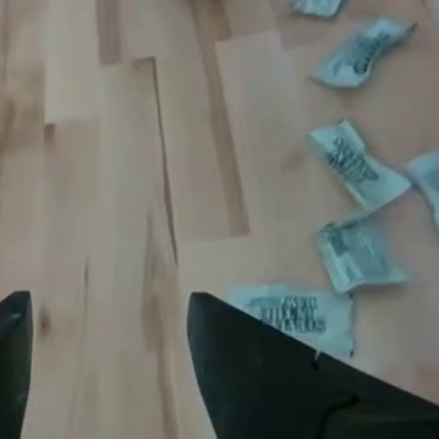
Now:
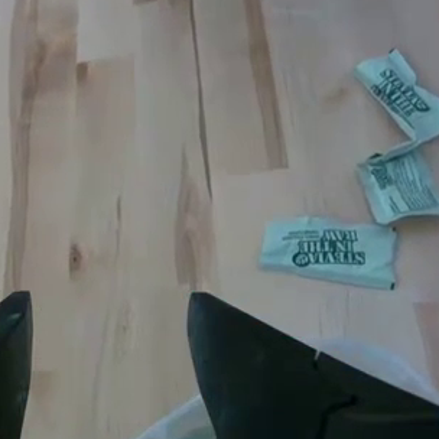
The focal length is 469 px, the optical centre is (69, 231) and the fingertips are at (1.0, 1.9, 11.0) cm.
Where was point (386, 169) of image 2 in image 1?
[341, 237]
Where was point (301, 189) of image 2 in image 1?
[262, 256]
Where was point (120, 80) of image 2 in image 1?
[86, 141]
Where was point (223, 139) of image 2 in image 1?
[186, 203]
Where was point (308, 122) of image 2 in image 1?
[267, 188]
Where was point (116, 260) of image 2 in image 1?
[84, 326]
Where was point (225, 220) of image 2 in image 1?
[191, 285]
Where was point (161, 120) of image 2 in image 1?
[126, 183]
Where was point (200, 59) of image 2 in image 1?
[163, 124]
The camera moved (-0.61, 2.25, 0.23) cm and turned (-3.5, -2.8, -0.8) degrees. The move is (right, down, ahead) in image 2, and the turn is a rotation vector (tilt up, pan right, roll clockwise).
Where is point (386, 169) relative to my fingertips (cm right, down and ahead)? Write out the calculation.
Same point in image 1: (341, 237)
Lens distortion: small
Without the rotation = (341, 237) rotated by (3.5, 2.8, 0.8) degrees = (373, 212)
Disparity in y = 212 - 169 = 43 px
Pixels from centre = 212 - 231 = -19 px
Depth = (focal length · move down - pixels from centre · move ahead) / disparity = (469 · 2.25 - (-19) · 0.23) / 43 = (1055.25 - (-4.37)) / 43 = 1059.62 / 43 = 24.6 cm
Right of the camera ≈ 16.8 cm
Down from the camera ≈ -3.3 cm
Offset = (right, down, depth) - fingertips = (16.8, -3.3, 24.6) - (1.0, 1.9, 11.0) = (15.8, -5.2, 13.6) cm
Between the fingers? no
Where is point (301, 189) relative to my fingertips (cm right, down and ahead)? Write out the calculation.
Same point in image 1: (262, 256)
Lens distortion: small
Without the rotation = (262, 256) rotated by (3.5, 2.8, 0.8) degrees = (289, 230)
Disparity in y = 230 - 189 = 41 px
Pixels from centre = 230 - 231 = -1 px
Depth = (focal length · move down - pixels from centre · move ahead) / disparity = (469 · 2.25 - (-1) · 0.23) / 41 = (1055.25 - (-0.23)) / 41 = 1055.48 / 41 = 25.7 cm
Right of the camera = (x - centre x) · depth / focal length = (301 - 69) · 25.7 / 469 = 12.7 cm
Down from the camera = (y - centre y) · depth / focal length = (189 - 231) · 25.7 / 469 = -2.3 cm
Offset = (right, down, depth) - fingertips = (12.7, -2.3, 25.7) - (1.0, 1.9, 11.0) = (11.7, -4.2, 14.7) cm
Between the fingers? no
